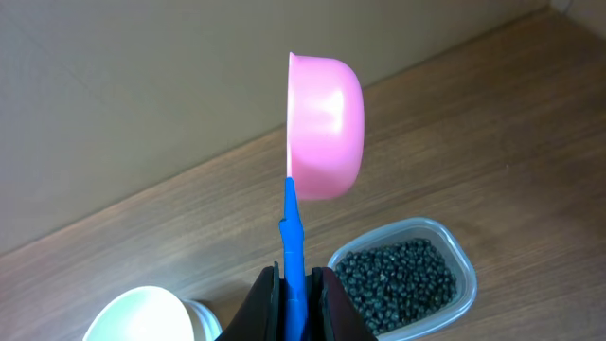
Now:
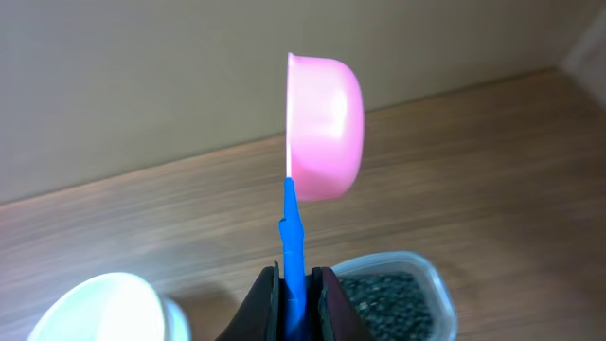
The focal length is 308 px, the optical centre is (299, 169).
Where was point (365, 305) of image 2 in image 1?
[383, 276]
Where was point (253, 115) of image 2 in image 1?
[247, 113]
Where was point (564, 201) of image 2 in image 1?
[574, 140]
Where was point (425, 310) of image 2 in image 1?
[445, 271]
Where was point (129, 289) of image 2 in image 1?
[157, 298]
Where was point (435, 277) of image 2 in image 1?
[450, 238]
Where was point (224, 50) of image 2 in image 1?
[206, 55]
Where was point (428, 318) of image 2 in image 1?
[449, 279]
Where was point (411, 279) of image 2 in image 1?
[427, 244]
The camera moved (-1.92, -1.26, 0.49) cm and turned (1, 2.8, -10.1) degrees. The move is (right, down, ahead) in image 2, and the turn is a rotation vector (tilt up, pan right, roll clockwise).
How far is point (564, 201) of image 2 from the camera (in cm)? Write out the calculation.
Same point in image 1: (574, 140)
Lens distortion: small
With the camera's turn undone = (574, 140) rotated by (-1, -2.8, 10.1) degrees = (548, 192)
Shift in x = 548 - 564 = -16 px
Pixels from centre = 548 - 299 = 249 px
Depth = (focal length · move right - pixels from centre · move ahead) / shift = (308 · (-1.92) - 249 · 0.49) / (-16) = (-591.36 - 122.01) / (-16) = -713.37 / (-16) = 44.6 cm
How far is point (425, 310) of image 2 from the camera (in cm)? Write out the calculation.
Same point in image 1: (445, 271)
Lens distortion: small
With the camera's turn undone = (445, 271) rotated by (-1, -2.8, 10.1) degrees = (408, 297)
Shift in x = 408 - 425 = -17 px
Pixels from centre = 408 - 299 = 109 px
Depth = (focal length · move right - pixels from centre · move ahead) / shift = (308 · (-1.92) - 109 · 0.49) / (-17) = (-591.36 - 53.41) / (-17) = -644.77 / (-17) = 37.9 cm
